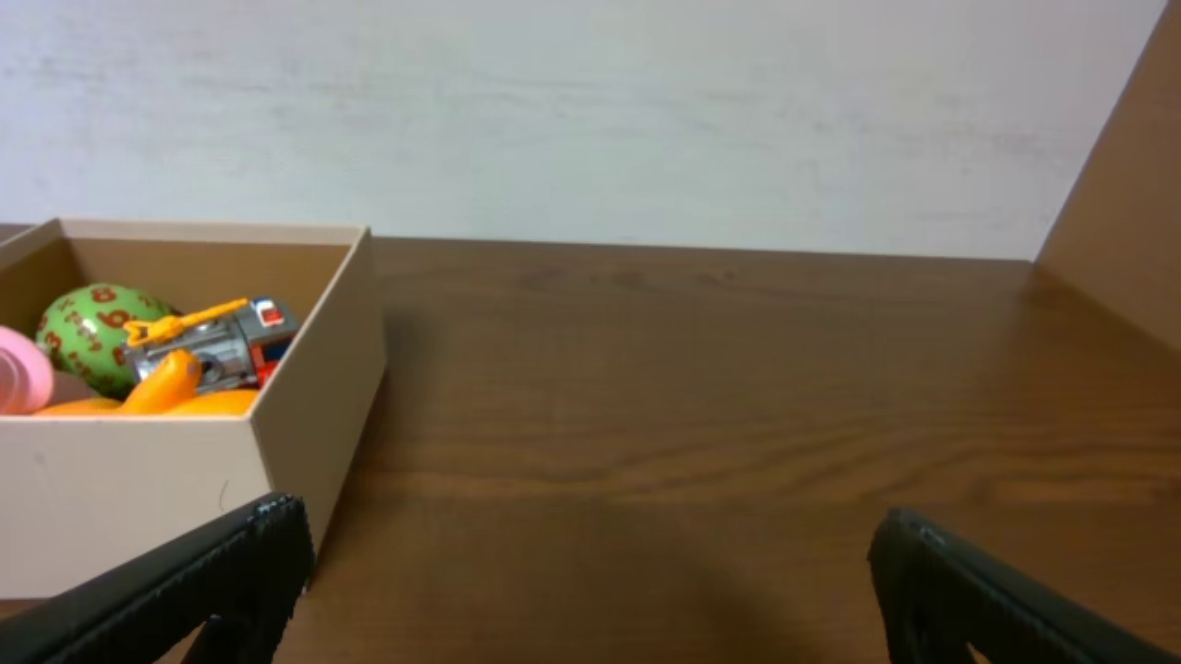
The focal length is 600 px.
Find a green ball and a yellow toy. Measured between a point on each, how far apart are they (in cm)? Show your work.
Green ball: pixel (80, 331), depth ≈ 32.4 cm
Yellow toy: pixel (167, 393), depth ≈ 27.9 cm
Difference across the image ≈ 8.5 cm
Depth difference = 32.4 − 27.9 = 4.5 cm
Total distance = √(difference across the image² + depth difference²) = √(8.5² + 4.5²) = 9.6 cm
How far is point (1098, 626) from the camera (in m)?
0.061
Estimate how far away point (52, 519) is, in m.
0.230
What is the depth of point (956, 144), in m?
0.593
